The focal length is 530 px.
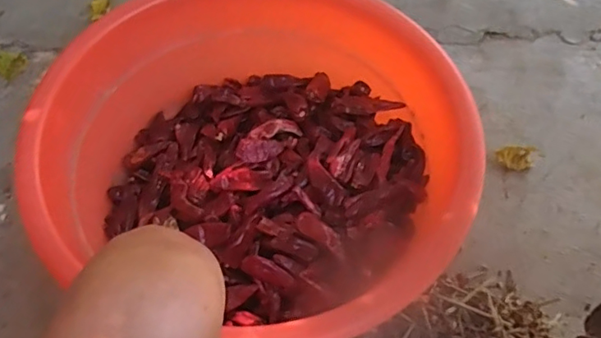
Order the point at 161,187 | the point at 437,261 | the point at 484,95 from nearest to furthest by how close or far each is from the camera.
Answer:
1. the point at 437,261
2. the point at 161,187
3. the point at 484,95

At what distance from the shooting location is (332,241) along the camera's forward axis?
685mm

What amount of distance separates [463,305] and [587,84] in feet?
1.730

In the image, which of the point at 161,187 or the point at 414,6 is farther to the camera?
the point at 414,6

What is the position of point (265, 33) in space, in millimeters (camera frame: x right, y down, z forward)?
(-60, -228, 895)

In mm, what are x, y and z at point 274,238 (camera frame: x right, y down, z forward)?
(-35, 90, 698)

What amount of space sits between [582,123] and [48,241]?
87.9 cm

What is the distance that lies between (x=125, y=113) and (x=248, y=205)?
0.273m

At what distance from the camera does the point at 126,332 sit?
0.301 m

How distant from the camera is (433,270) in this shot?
1.924ft

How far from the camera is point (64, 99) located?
2.365 feet

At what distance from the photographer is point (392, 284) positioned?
0.576m

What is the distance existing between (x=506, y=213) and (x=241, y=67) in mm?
497

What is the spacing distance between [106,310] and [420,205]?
1.702 ft

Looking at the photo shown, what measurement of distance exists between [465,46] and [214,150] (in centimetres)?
54.1

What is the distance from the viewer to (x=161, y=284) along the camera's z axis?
0.307 meters

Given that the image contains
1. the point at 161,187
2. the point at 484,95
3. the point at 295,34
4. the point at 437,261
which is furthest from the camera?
the point at 484,95

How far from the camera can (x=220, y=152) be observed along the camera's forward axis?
821 millimetres

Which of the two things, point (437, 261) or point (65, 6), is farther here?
point (65, 6)

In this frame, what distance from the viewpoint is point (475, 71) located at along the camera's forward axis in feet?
3.351

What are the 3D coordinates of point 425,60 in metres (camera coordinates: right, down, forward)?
(0.174, -0.153, 0.776)

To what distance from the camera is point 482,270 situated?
824 mm

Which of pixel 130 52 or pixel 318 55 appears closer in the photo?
pixel 130 52
